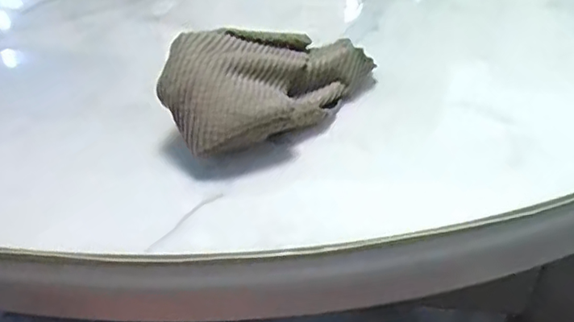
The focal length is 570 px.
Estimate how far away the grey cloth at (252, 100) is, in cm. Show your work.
Opposite edges: (160, 102), (366, 55)
True span ≈ 14.3 cm
Apparent span = √((366 - 160)² + (102 - 55)²) = 211 px
Distance = focal length × true span / apparent span = 570 × 14.3 / 211 = 38.6 cm
